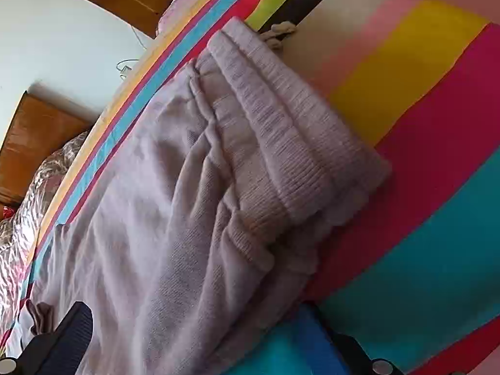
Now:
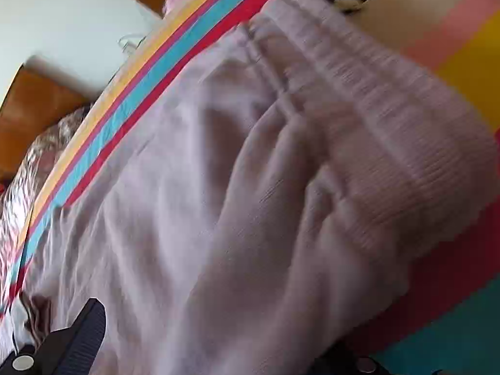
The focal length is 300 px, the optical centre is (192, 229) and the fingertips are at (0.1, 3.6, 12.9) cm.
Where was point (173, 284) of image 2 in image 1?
[139, 280]
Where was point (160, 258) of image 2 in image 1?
[130, 261]
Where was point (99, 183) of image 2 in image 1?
[91, 202]
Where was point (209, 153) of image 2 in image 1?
[160, 176]
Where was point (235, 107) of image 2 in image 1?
[178, 137]
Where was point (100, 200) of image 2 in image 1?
[90, 217]
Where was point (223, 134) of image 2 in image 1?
[169, 160]
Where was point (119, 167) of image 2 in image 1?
[104, 189]
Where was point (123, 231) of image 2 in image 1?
[106, 241]
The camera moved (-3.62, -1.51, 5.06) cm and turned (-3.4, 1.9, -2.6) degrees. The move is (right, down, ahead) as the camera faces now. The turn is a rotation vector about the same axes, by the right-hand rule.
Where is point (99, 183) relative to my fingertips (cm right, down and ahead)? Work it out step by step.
In image 1: (91, 202)
Lens distortion: too large to triangulate
Depth by eye ~ 26.9 cm
Right of the camera ~ -8.6 cm
Down from the camera ~ -4.3 cm
Offset = (right, down, depth) - fingertips = (-8.6, -4.3, 26.9) - (0.1, 3.6, 12.9) = (-8.7, -7.9, 14.0) cm
Is that point where the fingertips would close? no
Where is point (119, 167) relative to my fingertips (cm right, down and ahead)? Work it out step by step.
In image 1: (104, 189)
Lens distortion: small
With the camera's turn undone = (104, 189) rotated by (3.4, -1.9, 2.6) degrees = (94, 166)
Shift in x = 94 - 119 = -25 px
Pixels from centre = 94 - 192 = -98 px
Depth = (focal length * move right - pixels from centre * move ahead) / shift = (300 * (-3.62) - (-98) * 5.06) / (-25) = (-1086 - (-495.88)) / (-25) = -590.12 / (-25) = 23.6 cm
Right of the camera ~ -5.9 cm
Down from the camera ~ -5.1 cm
Offset = (right, down, depth) - fingertips = (-5.9, -5.1, 23.6) - (0.1, 3.6, 12.9) = (-6.0, -8.7, 10.7) cm
Is that point where the fingertips would close? no
